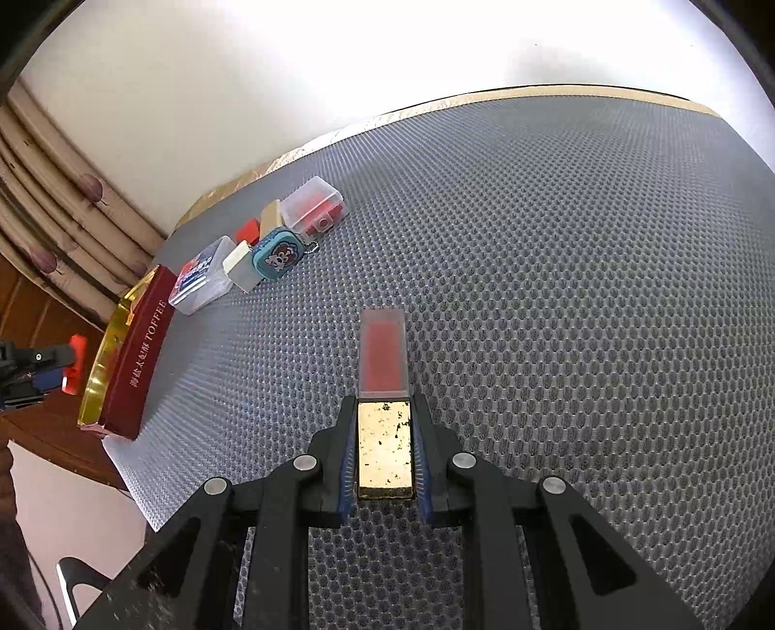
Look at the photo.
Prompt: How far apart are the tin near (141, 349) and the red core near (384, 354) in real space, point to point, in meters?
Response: Approximately 0.341 meters

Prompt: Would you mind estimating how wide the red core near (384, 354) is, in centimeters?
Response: Approximately 1.6 centimeters

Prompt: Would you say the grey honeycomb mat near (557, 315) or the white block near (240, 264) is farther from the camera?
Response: The white block

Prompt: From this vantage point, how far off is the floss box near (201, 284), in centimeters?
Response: Approximately 28.6 centimeters

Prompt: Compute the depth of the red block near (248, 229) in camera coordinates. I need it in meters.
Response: Approximately 0.309 meters

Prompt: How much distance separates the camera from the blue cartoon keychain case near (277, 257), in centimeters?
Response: Approximately 24.7 centimeters

